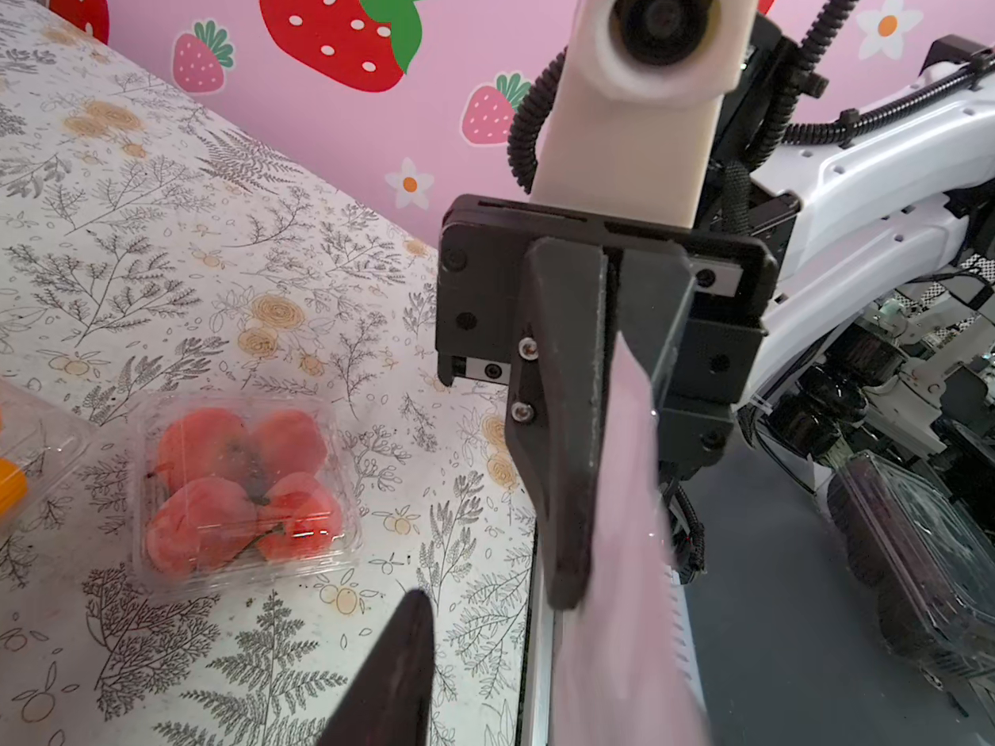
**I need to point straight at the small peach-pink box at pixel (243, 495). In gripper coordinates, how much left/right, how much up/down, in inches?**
5.3 inches to the left; 4.0 inches down.

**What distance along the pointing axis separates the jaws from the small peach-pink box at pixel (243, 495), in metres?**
0.124 metres.

